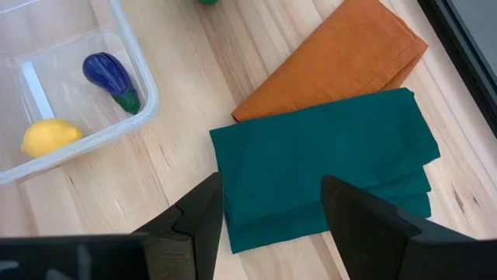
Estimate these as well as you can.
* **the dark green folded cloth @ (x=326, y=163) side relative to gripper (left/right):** right
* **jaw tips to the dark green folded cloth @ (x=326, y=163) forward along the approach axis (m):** 0.151
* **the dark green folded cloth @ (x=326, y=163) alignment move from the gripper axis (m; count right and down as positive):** (0.075, 0.061)
